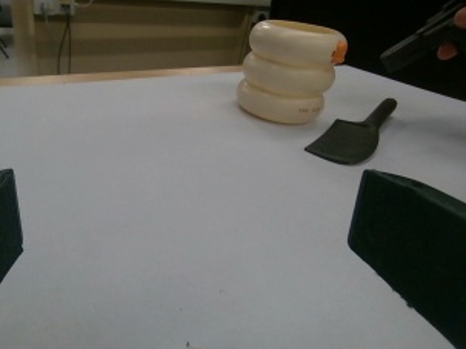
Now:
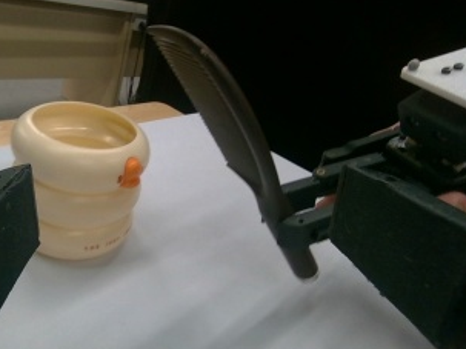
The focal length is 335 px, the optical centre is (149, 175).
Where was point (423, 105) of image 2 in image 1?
out of view
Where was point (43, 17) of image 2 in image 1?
[175, 16]
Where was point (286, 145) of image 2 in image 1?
hidden
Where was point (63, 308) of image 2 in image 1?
[289, 141]
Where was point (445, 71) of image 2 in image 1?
out of view
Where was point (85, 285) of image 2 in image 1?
[298, 135]
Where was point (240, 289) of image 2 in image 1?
[416, 151]
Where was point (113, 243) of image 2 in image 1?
[314, 112]
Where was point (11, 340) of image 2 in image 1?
[265, 147]
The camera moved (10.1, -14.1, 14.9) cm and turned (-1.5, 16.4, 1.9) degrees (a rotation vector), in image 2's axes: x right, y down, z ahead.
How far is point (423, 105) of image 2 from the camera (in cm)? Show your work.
Match in image 1: out of view, so can't triangulate
Estimated depth: about 18.8 cm
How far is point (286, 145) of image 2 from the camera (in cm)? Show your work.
Match in image 1: hidden, so can't triangulate
Estimated depth: about 122.9 cm
